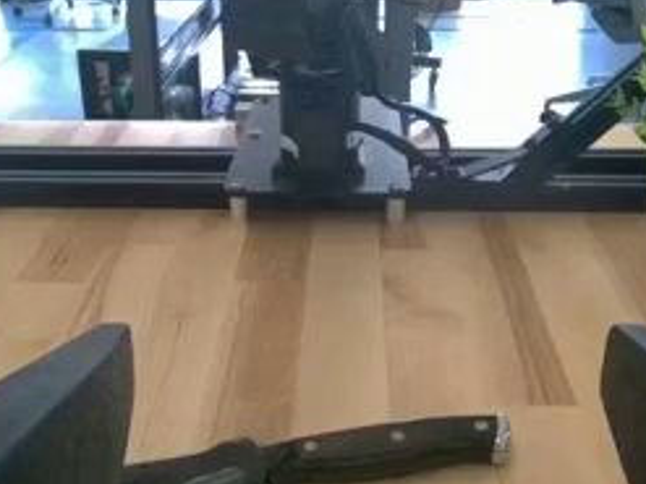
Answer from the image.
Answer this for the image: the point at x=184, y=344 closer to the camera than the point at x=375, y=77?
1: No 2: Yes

2

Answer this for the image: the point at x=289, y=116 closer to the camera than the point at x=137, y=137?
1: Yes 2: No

1

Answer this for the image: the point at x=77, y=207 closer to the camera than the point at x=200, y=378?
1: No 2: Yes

1

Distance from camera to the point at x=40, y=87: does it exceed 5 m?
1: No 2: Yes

1

